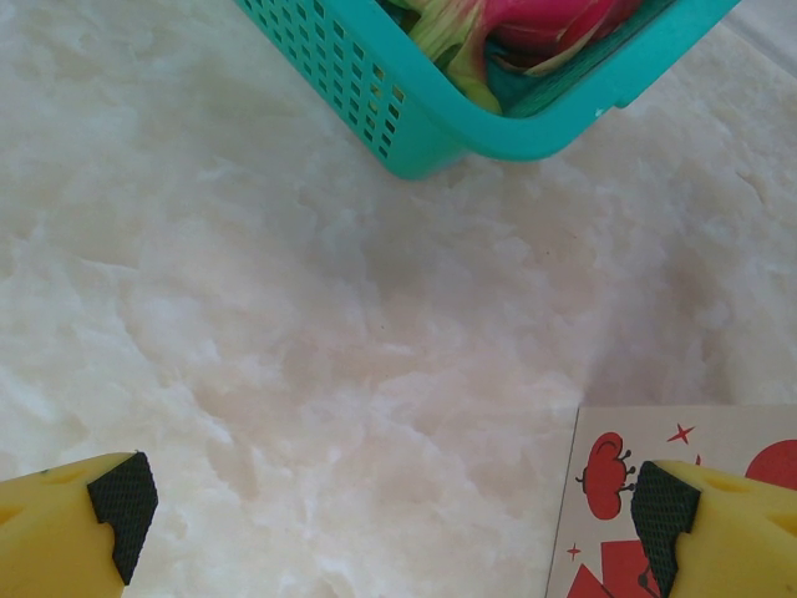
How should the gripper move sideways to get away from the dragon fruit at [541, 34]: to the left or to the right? Left.
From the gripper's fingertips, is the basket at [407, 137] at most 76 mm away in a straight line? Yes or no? No.
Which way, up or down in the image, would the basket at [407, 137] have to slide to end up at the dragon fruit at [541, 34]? Up.
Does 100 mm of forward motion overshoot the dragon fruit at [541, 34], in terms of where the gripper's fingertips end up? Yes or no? No.
